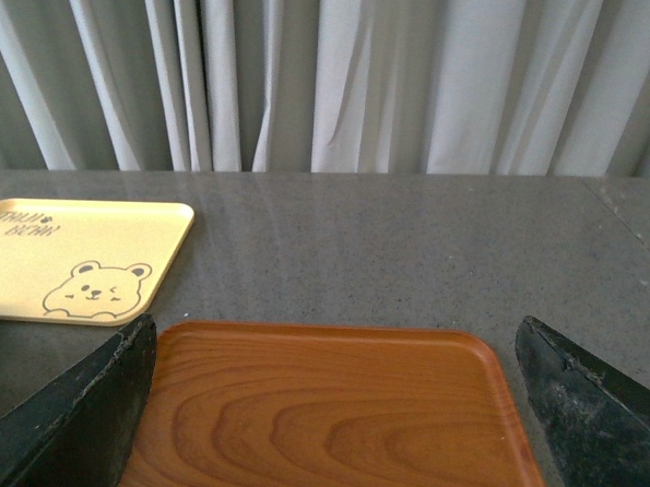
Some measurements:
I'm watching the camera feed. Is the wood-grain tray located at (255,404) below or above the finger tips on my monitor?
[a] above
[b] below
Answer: [b] below
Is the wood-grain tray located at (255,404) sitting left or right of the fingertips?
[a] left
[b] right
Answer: [a] left
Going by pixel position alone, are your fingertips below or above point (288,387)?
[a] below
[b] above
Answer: [b] above
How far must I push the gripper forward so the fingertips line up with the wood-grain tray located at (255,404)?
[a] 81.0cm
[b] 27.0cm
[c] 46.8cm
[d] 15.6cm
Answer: [d] 15.6cm
